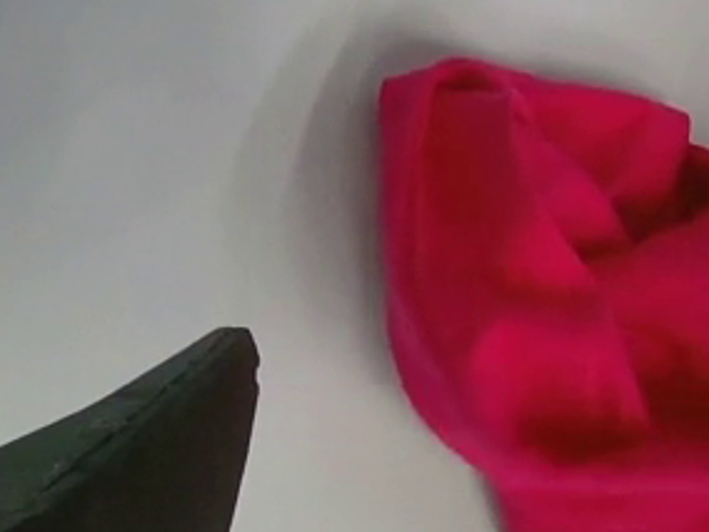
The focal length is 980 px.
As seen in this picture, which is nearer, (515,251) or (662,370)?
(515,251)

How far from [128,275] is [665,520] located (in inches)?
6.25

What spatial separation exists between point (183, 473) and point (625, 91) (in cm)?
17.8

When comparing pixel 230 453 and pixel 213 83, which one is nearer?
pixel 230 453

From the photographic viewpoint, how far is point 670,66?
262 mm

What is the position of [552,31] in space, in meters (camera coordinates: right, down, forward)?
(0.050, -0.059, 0.238)

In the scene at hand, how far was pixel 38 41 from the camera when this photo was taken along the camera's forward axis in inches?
7.19

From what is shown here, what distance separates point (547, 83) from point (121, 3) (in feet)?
0.324

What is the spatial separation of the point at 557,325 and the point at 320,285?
0.180 ft

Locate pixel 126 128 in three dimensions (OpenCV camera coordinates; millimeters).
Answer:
(-43, -26, 194)

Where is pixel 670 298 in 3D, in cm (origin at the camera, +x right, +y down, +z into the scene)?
(7.9, 0.8, 23.6)

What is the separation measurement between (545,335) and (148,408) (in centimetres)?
10.8

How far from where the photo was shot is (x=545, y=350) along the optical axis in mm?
202

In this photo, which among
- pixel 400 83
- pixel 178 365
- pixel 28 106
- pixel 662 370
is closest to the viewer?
pixel 178 365

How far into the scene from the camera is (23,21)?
18.1 cm

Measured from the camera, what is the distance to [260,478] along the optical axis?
0.228 metres

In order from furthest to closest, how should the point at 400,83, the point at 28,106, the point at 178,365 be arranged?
the point at 400,83 > the point at 28,106 > the point at 178,365

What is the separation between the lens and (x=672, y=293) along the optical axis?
23.6 centimetres

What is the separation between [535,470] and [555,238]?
5.1cm

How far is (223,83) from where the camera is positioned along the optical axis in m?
0.201

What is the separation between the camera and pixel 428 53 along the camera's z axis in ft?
0.729

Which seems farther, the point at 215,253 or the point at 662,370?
the point at 662,370

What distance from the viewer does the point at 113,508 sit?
0.331 feet
